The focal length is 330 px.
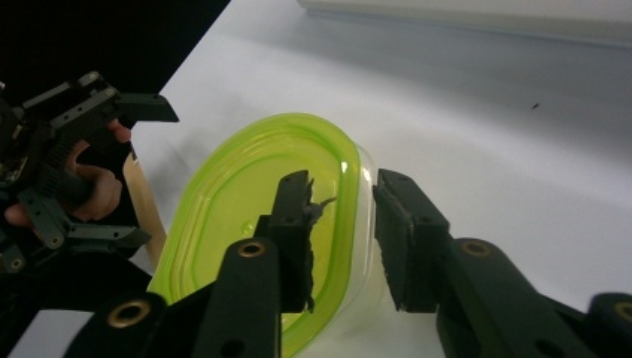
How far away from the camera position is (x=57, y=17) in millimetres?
691

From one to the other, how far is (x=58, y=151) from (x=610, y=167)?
1.003ft

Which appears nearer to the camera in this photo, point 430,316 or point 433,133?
point 430,316

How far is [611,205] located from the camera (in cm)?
11.6

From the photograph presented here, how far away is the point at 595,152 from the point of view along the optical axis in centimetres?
12.6

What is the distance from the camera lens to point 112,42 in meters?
0.753

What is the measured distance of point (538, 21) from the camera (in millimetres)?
148

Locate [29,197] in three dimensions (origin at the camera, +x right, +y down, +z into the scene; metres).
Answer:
(-0.181, 0.012, 0.204)

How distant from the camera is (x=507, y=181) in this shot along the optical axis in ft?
0.458

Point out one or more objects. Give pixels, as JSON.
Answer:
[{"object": "tub", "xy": [239, 194]}]

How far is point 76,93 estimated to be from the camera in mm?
241

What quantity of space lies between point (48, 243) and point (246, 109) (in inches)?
6.70

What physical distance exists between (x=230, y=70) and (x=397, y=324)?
296 mm

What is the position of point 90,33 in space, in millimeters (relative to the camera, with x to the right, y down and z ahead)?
(-511, -329, 729)

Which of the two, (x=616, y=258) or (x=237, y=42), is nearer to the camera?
(x=616, y=258)

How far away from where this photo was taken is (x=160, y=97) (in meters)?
0.233

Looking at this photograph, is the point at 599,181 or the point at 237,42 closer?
the point at 599,181

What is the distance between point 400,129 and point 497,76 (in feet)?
0.177
